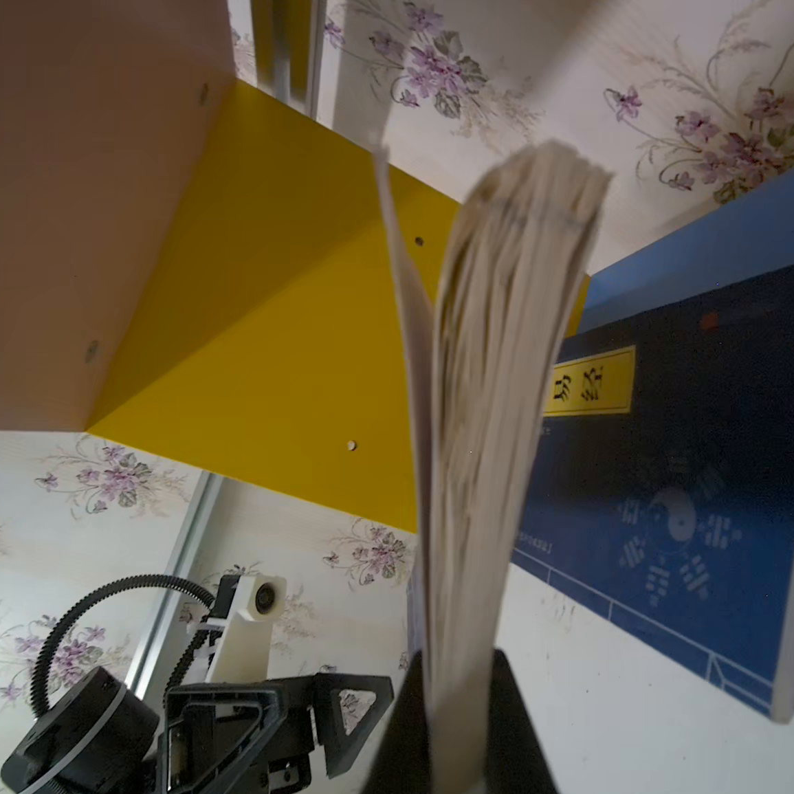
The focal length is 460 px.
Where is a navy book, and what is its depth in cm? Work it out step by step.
Pixel: (680, 482)
Endpoints: (660, 651), (718, 289)
Size in pixels = √((718 − 660)² + (651 − 289)²) = 367 px
Physical size ≈ 12.8 cm
Distance from the camera = focal length × physical size ÷ size in pixels = 460 × 12.8 ÷ 367 = 16.0 cm
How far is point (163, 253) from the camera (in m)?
0.245
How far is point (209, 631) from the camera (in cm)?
36.6
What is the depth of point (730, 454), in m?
0.161
